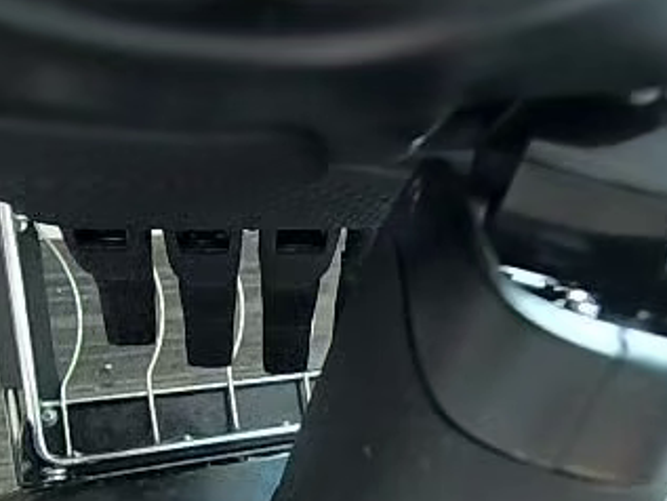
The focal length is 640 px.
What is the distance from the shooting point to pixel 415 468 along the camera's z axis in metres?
0.062

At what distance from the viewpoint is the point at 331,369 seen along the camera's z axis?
0.070 m

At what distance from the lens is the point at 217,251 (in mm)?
116

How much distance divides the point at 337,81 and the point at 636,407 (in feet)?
0.119

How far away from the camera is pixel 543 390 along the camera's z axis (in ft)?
0.177

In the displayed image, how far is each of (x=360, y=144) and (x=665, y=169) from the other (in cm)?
2.5

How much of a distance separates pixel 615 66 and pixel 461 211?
0.016 m

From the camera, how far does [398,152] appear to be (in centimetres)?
6.4

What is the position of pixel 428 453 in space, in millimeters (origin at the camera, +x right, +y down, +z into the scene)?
(9, 20, 61)

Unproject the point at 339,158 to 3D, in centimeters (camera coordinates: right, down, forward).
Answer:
(0.0, -0.9, 6.4)

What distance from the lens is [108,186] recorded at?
0.070 m

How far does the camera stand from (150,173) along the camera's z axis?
0.067m

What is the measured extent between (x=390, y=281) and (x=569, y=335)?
17mm

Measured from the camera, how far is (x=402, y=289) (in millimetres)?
61

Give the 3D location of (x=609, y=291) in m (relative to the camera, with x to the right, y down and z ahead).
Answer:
(0.024, 0.004, 0.059)

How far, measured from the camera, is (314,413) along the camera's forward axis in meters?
0.073
